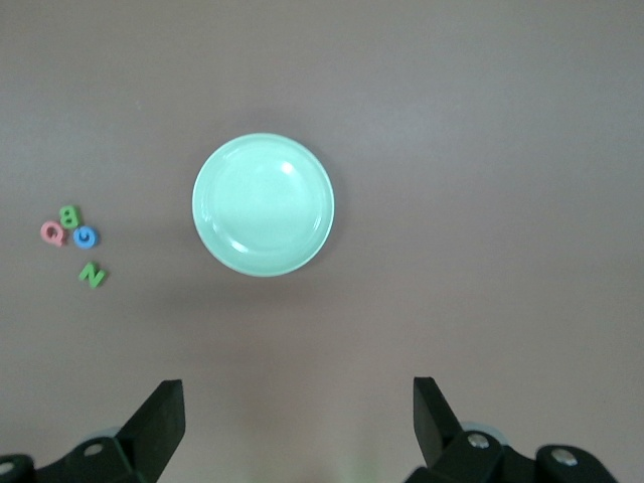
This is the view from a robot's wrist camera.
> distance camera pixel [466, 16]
About 51.9 centimetres.
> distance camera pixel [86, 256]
About 58.7 centimetres.
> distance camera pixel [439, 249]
About 57.8 centimetres.
